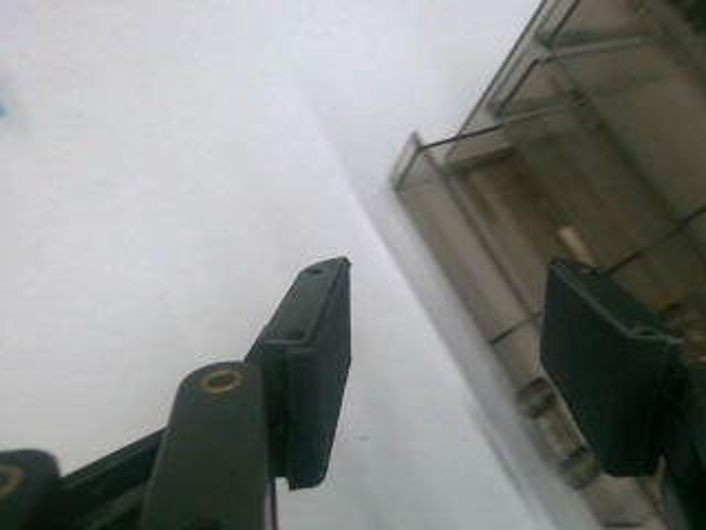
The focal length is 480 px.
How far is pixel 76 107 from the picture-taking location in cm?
18.0

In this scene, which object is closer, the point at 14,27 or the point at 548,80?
the point at 548,80

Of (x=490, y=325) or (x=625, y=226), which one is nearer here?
(x=625, y=226)

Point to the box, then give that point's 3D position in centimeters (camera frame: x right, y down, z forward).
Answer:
(680,199), at (9.4, -1.9, 12.9)

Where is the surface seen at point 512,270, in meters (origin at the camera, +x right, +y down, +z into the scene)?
(0.066, 0.002, 0.194)

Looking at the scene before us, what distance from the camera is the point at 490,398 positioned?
16.9 cm

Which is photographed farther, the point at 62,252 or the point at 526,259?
the point at 526,259

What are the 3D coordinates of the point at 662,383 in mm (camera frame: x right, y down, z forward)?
(45, 17, 65)

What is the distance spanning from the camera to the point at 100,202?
16.6cm

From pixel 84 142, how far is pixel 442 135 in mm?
144

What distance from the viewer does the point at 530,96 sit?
16.3 centimetres

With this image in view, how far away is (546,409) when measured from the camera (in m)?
0.16

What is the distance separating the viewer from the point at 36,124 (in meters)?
0.17

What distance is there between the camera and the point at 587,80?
144 mm

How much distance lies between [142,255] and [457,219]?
120 millimetres

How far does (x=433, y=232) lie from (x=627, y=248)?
73mm

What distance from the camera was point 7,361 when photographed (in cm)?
13.9

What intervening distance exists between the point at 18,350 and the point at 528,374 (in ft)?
0.54
